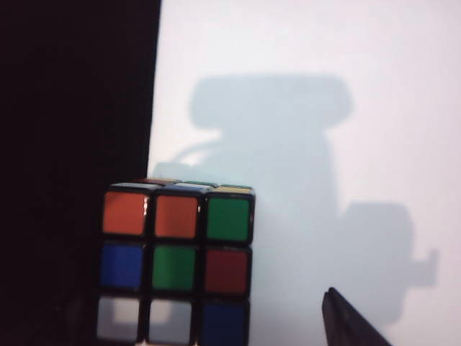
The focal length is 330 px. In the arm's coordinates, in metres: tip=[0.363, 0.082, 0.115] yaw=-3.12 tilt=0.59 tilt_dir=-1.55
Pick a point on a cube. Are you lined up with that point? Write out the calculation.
Cube: at (173, 273)
Spot straight below the gripper: (210, 278)
Error right in the image ≈ -0.013 m
Error up in the image ≈ 0.001 m
Image right, in the arm's axes = (cos(yaw), sin(yaw)) = (cos(-3.12), sin(-3.12)) = (-1.000, -0.022)
Image up, in the arm's axes = (-sin(yaw), cos(yaw)) = (0.022, -1.000)
Move = error right · image right + error up · image up = -0.013 · (-1.000, -0.022) + 0.001 · (0.022, -1.000) = (0.013, -0.001) m
Goal = tip + move = (0.363, 0.082) + (0.013, -0.001) = (0.376, 0.081) m
Length of the move = √(0.013² + (-0.001)²) = 0.013 m
Lined up (within 0.02 m)? 0.013 < 0.02, so yes
